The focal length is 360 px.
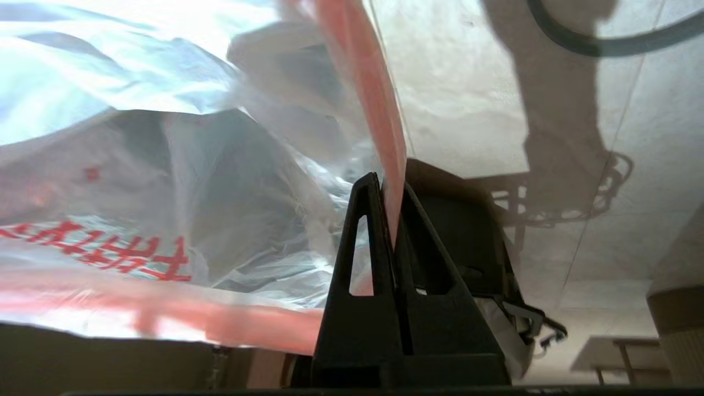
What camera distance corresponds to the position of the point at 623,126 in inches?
20.19

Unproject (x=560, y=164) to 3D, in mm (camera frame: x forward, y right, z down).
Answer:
(592, 350, -56)

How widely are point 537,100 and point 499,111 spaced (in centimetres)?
5.1

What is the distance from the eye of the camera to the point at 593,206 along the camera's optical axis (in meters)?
0.667

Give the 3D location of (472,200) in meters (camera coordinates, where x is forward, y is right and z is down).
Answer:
(0.698, 0.237, 0.005)

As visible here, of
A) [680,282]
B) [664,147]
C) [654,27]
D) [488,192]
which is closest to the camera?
[654,27]

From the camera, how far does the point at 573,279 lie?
36.04 inches

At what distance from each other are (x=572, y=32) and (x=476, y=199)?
0.349 m

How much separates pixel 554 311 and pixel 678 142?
0.741 meters

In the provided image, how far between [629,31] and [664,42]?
0.123ft

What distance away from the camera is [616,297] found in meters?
0.964

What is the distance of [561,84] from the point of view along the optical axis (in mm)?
472

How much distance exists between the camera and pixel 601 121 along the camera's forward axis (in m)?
0.513

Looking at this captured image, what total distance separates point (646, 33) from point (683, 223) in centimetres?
47.4

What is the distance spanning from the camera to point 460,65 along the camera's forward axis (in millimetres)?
472

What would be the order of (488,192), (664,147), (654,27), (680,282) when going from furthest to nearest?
(680,282) → (488,192) → (664,147) → (654,27)

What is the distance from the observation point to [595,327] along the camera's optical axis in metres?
1.168

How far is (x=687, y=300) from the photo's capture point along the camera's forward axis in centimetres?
85.0

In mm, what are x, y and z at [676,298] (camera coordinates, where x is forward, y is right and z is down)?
(867, 804, 250)

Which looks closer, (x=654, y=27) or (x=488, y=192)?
(x=654, y=27)

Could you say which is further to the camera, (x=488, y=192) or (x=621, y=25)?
(x=488, y=192)

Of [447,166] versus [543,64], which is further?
[447,166]
